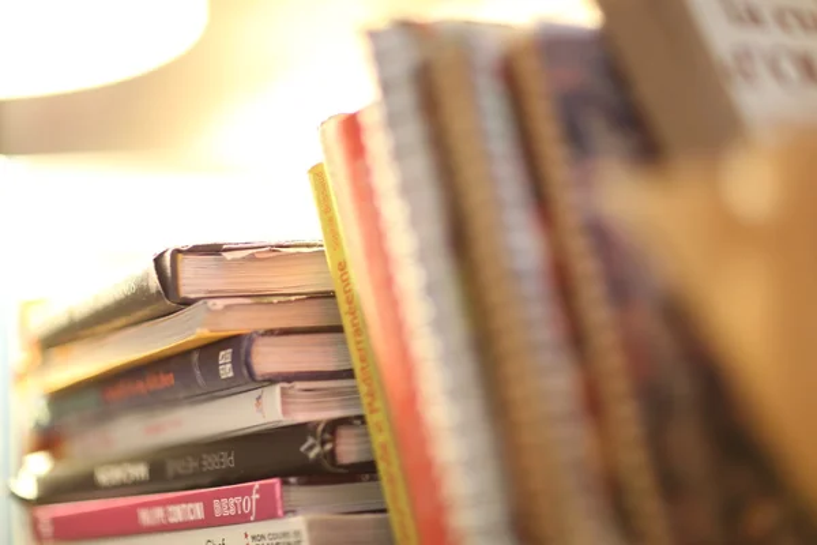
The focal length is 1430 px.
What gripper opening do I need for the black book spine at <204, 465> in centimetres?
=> Approx. 2.8cm
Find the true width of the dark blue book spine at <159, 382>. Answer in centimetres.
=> Approx. 2.7cm
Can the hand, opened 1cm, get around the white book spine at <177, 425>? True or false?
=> False
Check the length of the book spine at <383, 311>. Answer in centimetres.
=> Approx. 22.2cm
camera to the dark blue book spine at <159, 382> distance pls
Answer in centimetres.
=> Approx. 98.8cm
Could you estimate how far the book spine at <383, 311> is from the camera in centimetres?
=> Approx. 75.0cm
